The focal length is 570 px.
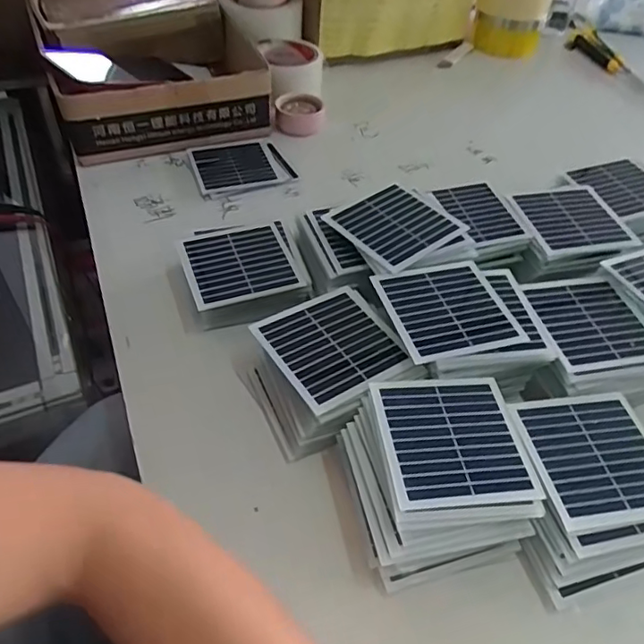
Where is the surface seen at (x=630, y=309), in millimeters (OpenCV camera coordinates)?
(247, -10, 457)

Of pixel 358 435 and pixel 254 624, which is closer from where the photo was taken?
pixel 254 624

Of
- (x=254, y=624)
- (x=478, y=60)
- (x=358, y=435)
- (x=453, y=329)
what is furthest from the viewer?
(x=478, y=60)

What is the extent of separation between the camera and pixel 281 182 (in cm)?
61.8

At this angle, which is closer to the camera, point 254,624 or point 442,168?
point 254,624

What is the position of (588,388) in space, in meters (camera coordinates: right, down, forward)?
(0.188, 0.047, 0.403)

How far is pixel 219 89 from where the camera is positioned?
618 mm

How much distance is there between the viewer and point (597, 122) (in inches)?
30.99

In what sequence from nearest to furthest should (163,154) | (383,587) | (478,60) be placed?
1. (383,587)
2. (163,154)
3. (478,60)

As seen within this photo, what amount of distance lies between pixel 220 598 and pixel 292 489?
0.418 feet

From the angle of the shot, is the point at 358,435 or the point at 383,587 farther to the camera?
the point at 358,435

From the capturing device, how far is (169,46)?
767mm

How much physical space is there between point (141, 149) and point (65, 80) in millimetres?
98

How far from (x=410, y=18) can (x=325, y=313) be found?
0.608 meters

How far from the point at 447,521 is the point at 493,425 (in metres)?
0.074

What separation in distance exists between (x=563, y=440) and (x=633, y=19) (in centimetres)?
95.3

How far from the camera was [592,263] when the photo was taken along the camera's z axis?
0.493 m

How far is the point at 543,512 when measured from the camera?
335 mm

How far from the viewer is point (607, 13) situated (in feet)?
3.301

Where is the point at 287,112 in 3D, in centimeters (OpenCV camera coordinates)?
(-4.3, -25.9, 70.3)

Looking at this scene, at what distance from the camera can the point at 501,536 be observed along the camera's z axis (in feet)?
1.092

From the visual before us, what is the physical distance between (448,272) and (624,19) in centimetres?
85.3

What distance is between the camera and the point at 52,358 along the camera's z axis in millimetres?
504
